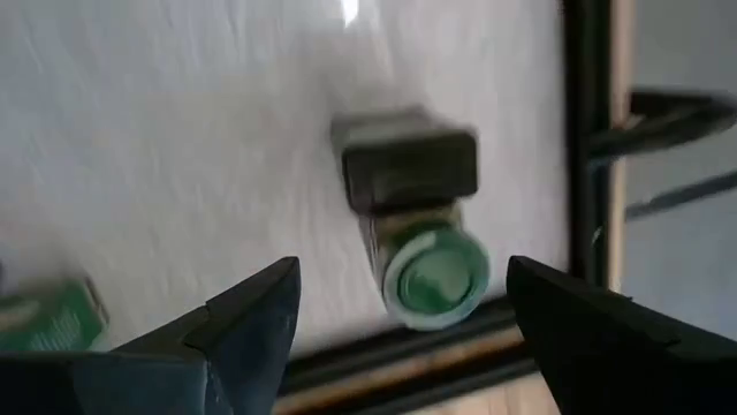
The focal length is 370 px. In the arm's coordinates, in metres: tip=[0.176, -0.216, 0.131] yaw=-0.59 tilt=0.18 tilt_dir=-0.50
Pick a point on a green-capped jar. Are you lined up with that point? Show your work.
Green-capped jar: pixel (432, 273)
Spot straight below the gripper: (377, 213)
Offset right in the picture ≈ 0.019 m
Offset up in the picture ≈ -0.019 m
Picture right, in the arm's axes = (cos(yaw), sin(yaw)) = (cos(-0.59), sin(-0.59)) = (0.831, -0.556)
Picture up, in the arm's axes = (-sin(yaw), cos(yaw)) = (0.556, 0.831)
Move = offset right · picture right + offset up · picture up = 0.019 · (0.831, -0.556) + (-0.019) · (0.556, 0.831) = (0.005, -0.026) m
Target = tip + move = (0.176, -0.216) + (0.005, -0.026) = (0.181, -0.242) m
Distance to move = √(0.005² + (-0.026)²) = 0.026 m
Lined up (within 0.02 m)? 0.026 ≥ 0.02, so no
